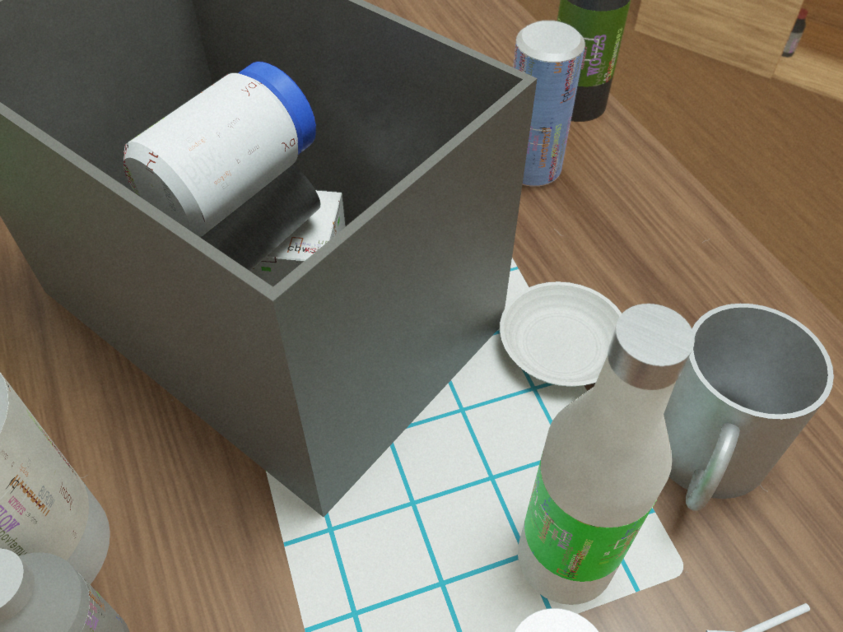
Is the separation between the mug seen at (753,378) and the camera under 300 millimetres? Yes or no?
=> No.
Is it more than 800 millimetres from the camera to the bowl seen at (559,332)? Yes or no?
=> No.
How much distance lies between the bottle seen at (605,461) and the bowl seen at (559,332), point to point?
=> 249 millimetres.
What's the camera-distance offset of the point at (568,118) beyond the point at (670,429)?
=> 147 millimetres.
hey which is further back, the jar seen at (221,146) or the bottle seen at (605,461)
=> The jar.
